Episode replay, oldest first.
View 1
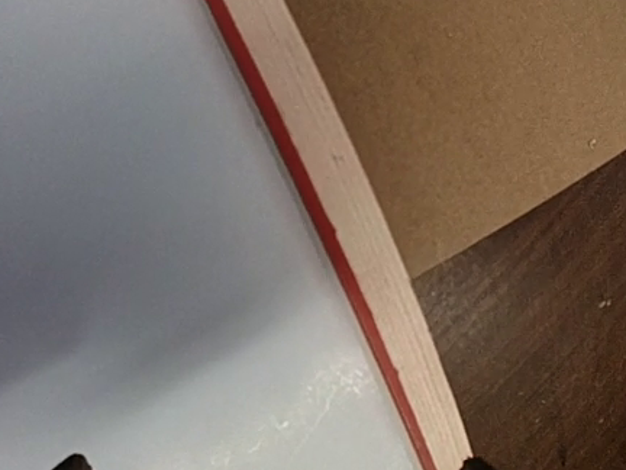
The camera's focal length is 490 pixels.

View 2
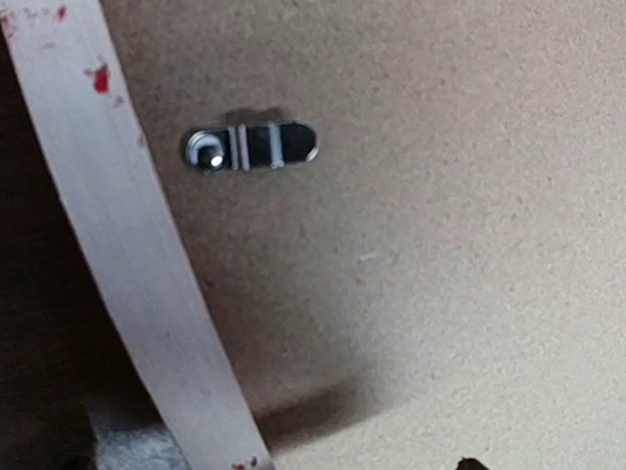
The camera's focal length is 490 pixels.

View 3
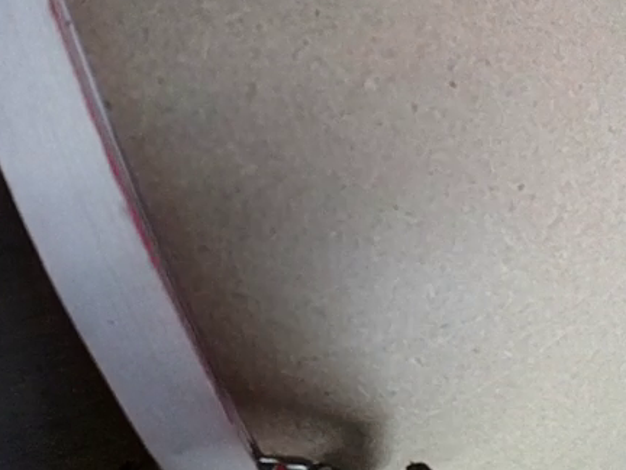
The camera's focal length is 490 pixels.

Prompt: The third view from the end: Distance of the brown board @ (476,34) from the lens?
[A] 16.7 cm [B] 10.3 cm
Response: A

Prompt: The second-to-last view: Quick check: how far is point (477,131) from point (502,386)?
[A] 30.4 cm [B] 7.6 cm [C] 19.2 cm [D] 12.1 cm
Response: B

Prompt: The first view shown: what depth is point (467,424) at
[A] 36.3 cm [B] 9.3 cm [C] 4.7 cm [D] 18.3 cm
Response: D

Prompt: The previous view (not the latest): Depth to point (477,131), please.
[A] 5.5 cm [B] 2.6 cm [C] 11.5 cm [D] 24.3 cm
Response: C

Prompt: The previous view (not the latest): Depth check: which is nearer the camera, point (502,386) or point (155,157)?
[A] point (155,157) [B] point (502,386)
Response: A

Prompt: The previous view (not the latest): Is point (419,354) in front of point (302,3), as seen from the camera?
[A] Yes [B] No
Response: B

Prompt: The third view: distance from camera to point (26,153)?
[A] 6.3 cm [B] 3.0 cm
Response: A

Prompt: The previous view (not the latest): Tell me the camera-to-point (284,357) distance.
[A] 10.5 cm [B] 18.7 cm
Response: A

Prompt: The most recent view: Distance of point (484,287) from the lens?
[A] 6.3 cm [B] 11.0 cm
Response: B

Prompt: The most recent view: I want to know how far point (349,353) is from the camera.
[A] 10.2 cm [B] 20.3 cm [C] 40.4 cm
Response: A

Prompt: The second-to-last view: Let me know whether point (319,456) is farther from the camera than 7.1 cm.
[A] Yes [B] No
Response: A

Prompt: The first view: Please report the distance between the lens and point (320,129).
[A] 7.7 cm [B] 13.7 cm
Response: B

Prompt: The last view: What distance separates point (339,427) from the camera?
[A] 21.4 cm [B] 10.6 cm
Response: B

